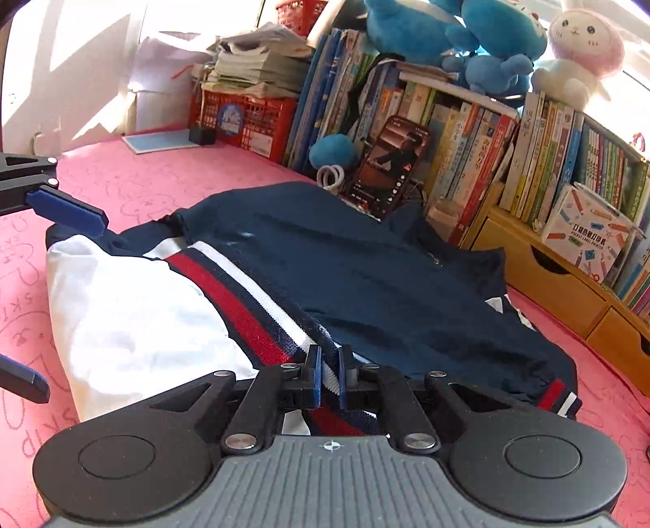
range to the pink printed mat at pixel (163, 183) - 39 centimeters
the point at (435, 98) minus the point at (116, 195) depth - 7 centimeters
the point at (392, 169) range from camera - 44 centimeters
